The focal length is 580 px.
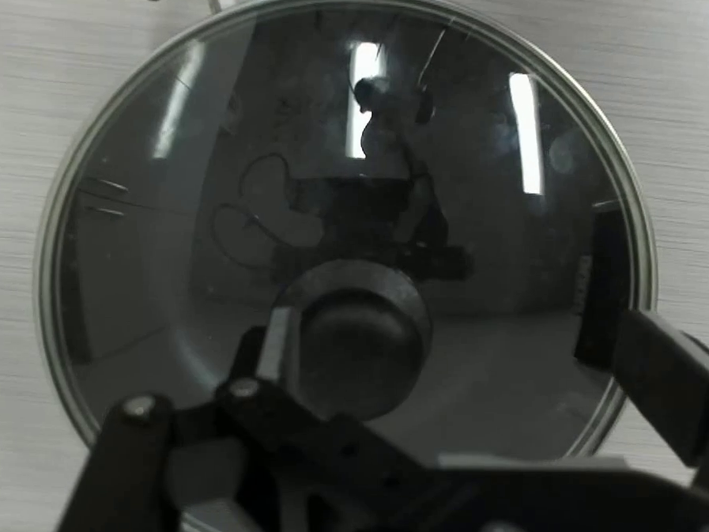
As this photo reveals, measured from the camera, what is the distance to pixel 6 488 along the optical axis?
0.38 m

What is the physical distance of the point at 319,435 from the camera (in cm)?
9.6

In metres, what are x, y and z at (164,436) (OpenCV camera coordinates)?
(-0.033, 0.030, 0.102)

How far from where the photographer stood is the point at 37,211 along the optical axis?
33.8cm

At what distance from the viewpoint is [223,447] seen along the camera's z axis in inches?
4.43

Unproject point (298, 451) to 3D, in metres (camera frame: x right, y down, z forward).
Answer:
(-0.009, 0.030, 0.093)

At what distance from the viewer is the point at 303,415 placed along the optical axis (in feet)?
0.35

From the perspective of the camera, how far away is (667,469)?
0.39 m

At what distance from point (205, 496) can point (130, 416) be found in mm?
24

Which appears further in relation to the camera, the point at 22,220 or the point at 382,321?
the point at 22,220

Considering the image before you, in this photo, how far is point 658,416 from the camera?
0.457ft

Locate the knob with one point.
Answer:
(357, 350)

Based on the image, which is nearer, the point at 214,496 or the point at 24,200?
the point at 214,496

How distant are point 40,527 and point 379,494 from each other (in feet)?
1.30

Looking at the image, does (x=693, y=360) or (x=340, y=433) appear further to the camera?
(x=693, y=360)

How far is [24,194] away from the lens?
33.5cm

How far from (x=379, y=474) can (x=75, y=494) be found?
47mm

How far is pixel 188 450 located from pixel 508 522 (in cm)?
6.0
